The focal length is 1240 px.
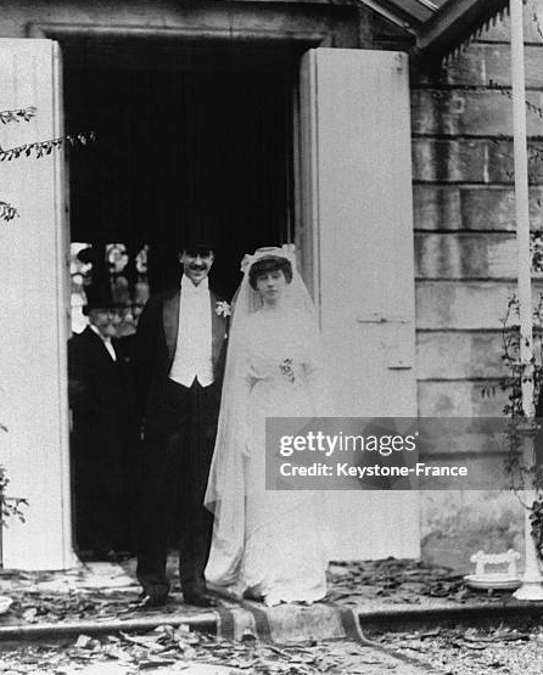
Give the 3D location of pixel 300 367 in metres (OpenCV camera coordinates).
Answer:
(0.13, 0.14, 5.56)

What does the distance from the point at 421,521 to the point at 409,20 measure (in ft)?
7.79

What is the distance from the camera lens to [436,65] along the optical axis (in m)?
5.94

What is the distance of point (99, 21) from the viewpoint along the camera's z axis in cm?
550

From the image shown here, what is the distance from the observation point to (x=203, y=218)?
5.77 m

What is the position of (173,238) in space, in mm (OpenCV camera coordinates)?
(-466, -469, 5903)

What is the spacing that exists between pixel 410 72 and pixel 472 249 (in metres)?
0.90

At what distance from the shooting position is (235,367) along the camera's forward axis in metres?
5.57

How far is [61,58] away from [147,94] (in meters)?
1.18

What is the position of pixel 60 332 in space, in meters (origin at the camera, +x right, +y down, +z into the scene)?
(-0.93, -0.02, 5.47)

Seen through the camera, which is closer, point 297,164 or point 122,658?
point 122,658

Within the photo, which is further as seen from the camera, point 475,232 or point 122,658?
point 475,232

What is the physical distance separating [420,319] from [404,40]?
133 cm

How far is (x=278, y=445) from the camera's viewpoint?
5460 millimetres

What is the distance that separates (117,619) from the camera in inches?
201

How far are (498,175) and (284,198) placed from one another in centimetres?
104

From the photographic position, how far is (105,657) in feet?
16.1

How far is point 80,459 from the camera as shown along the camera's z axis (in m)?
6.55

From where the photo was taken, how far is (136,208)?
8026mm

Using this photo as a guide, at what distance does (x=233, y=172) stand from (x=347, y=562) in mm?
2164

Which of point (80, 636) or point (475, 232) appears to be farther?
point (475, 232)
